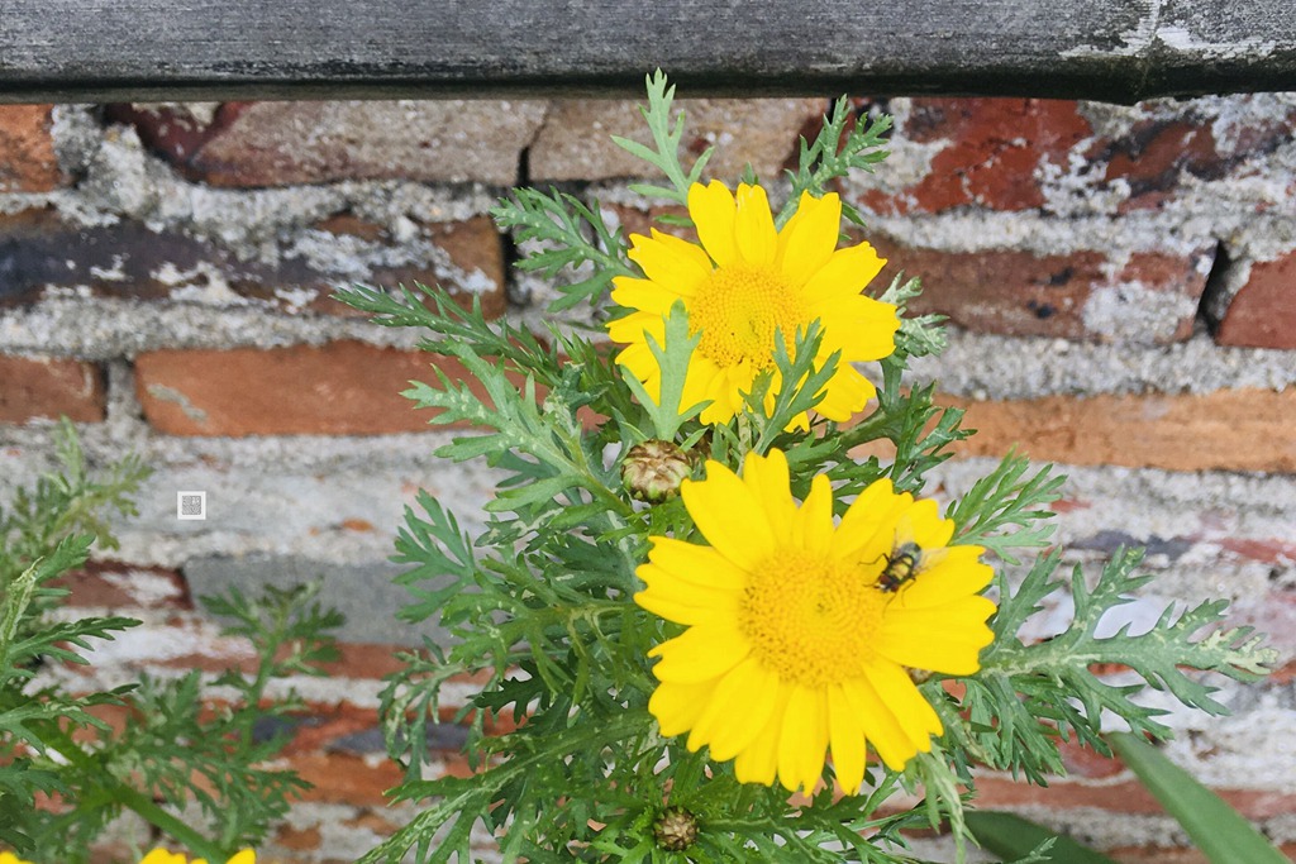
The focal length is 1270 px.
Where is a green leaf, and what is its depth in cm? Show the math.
Position in the image: (565, 242)
Edges: (500, 201), (610, 281)
Span in the image = √((610 − 500)² + (281 − 201)²) = 136 px
Physical span ≈ 3.0 cm
Distance from the camera = focal length × physical span / span in the image = 1270 × 3.0 / 136 = 28.0 cm
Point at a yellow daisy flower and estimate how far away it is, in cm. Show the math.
Position in the image: (809, 624)
Edges: (651, 652), (992, 607)
Span in the image = √((992 − 651)² + (652 − 607)²) = 344 px
Physical span ≈ 6.2 cm
Distance from the camera = focal length × physical span / span in the image = 1270 × 6.2 / 344 = 22.9 cm
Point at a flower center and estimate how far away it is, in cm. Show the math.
Position in the image: (811, 616)
Edges: (744, 592), (873, 641)
Span in the image = √((873 − 744)² + (641 − 592)²) = 138 px
Physical span ≈ 2.5 cm
Distance from the camera = focal length × physical span / span in the image = 1270 × 2.5 / 138 = 23.0 cm
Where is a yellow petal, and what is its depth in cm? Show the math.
Position in the image: (937, 635)
Edges: (877, 640), (990, 631)
Span in the image = √((990 − 877)² + (640 − 631)²) = 113 px
Physical span ≈ 2.0 cm
Distance from the camera = focal length × physical span / span in the image = 1270 × 2.0 / 113 = 22.5 cm
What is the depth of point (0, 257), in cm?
34.7
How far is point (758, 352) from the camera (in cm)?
25.1
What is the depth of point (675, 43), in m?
0.280
